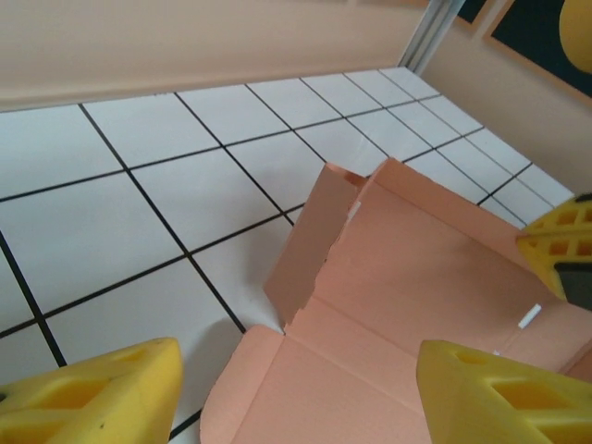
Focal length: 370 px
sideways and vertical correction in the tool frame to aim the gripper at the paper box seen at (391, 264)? Shift 6.7 centimeters to the right and 6.9 centimeters down.
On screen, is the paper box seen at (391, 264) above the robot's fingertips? Yes.
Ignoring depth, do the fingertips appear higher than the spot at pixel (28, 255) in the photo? No.
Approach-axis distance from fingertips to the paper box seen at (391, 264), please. Approx. 15.3 centimeters.
